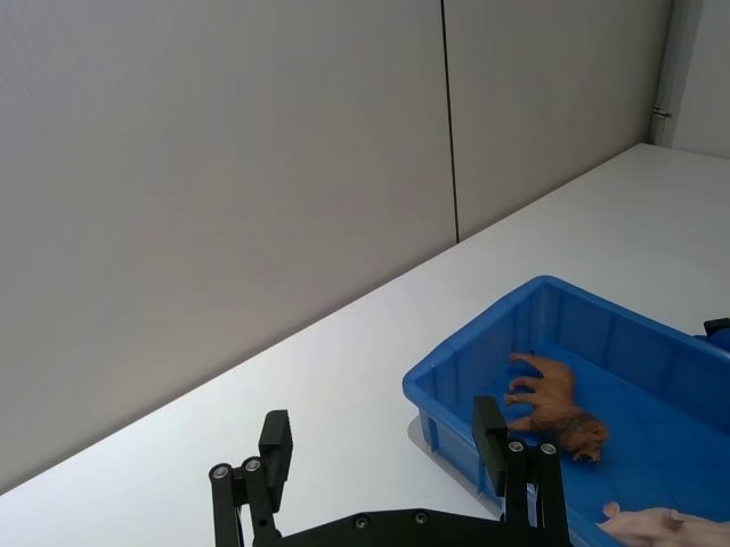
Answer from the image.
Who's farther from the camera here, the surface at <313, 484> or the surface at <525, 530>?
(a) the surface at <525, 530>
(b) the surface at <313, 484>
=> (b) the surface at <313, 484>
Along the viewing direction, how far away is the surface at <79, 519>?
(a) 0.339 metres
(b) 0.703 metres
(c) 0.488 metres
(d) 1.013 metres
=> (a) 0.339 metres
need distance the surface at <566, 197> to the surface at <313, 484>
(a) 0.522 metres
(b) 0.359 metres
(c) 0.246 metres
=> (a) 0.522 metres
